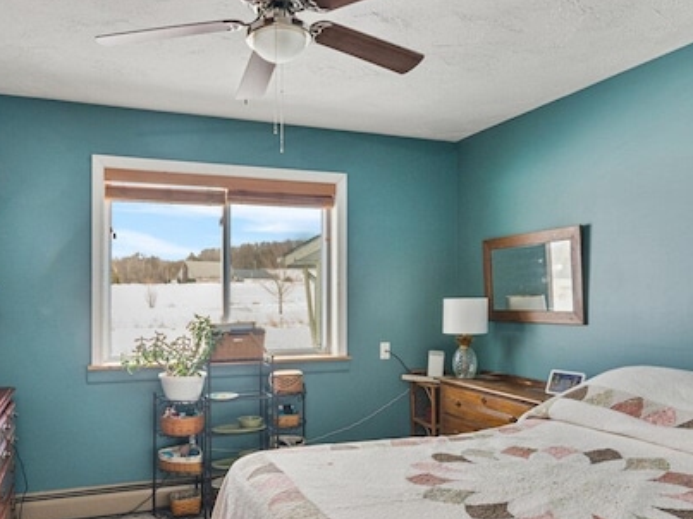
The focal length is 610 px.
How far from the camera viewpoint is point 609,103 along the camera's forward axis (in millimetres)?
3426

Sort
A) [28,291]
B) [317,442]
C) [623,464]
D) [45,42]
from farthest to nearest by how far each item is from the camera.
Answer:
[317,442]
[28,291]
[45,42]
[623,464]

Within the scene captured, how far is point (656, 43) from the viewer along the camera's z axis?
9.75 feet

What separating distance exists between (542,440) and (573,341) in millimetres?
1197

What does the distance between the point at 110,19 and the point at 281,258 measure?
2031 mm

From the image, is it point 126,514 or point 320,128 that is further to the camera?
point 320,128

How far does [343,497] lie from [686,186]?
2252mm

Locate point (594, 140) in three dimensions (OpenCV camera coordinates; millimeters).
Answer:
(1363, -655, 3521)

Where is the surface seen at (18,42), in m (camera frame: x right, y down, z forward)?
(-1.48, -0.98, 2.72)

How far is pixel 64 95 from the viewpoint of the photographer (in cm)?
346

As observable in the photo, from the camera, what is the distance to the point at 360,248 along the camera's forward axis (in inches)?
170

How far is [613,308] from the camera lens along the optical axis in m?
3.36

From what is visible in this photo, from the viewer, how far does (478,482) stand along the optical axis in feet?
6.48

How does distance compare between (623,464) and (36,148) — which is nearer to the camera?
(623,464)

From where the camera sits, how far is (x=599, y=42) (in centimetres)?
293

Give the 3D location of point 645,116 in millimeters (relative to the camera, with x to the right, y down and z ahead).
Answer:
(1494, -714, 3214)

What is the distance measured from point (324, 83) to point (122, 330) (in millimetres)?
1932

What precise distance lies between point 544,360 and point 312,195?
1844 millimetres

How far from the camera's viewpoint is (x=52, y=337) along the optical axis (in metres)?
3.44

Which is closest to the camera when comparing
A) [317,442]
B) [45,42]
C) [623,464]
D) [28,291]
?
[623,464]

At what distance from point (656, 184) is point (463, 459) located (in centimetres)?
179

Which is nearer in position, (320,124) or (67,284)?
(67,284)

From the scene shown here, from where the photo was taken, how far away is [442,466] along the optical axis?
2.16m
